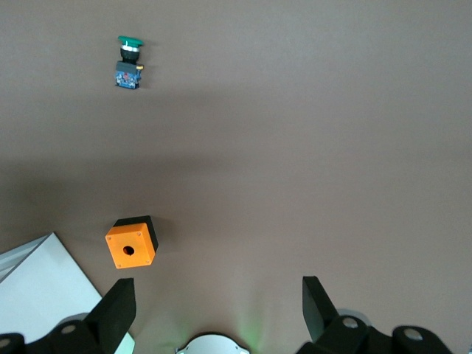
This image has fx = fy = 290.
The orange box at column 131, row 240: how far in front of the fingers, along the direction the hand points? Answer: About 37.2 centimetres.
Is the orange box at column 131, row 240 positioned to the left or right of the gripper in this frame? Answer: Left, I think.
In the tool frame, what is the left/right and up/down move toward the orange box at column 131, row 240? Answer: Move 18.8 centimetres left and 10.2 centimetres down.
